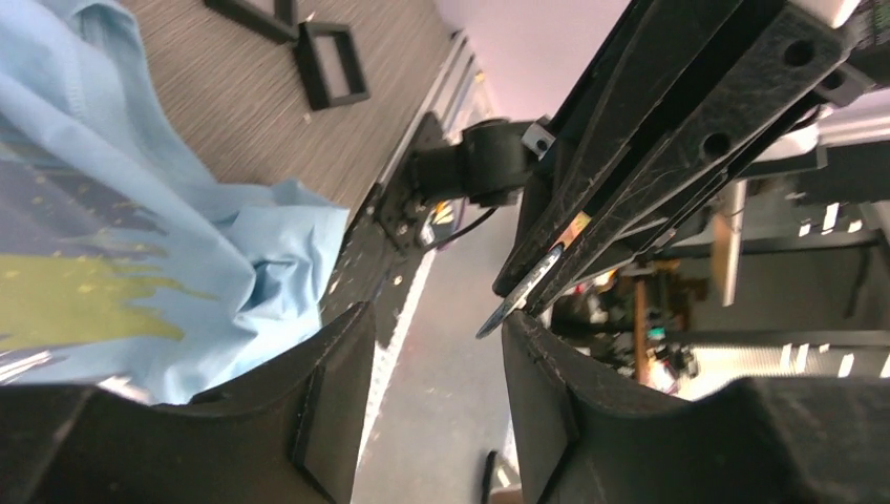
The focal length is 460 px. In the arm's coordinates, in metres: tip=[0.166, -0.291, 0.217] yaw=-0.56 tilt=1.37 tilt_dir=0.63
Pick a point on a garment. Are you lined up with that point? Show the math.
Garment: at (168, 265)
Where the gripper would land if it went straight down: (123, 334)
Offset right in the picture ≈ 0.003 m
Offset up in the picture ≈ 0.035 m
Picture right, in the arm's axes = (cos(yaw), sin(yaw)) = (cos(-0.56), sin(-0.56)) = (0.847, -0.531)
Picture up, in the arm's axes = (-sin(yaw), cos(yaw)) = (0.531, 0.847)
Move = offset right × picture right + offset up × picture up = 0.003 × (0.847, -0.531) + 0.035 × (0.531, 0.847) = (0.021, 0.028) m
New position = tip + move = (0.166, -0.291) + (0.021, 0.028) = (0.187, -0.263) m
Distance to move = √(0.021² + 0.028²) = 0.035 m
Lined up (within 0.02 m)? 0.035 ≥ 0.02, so no
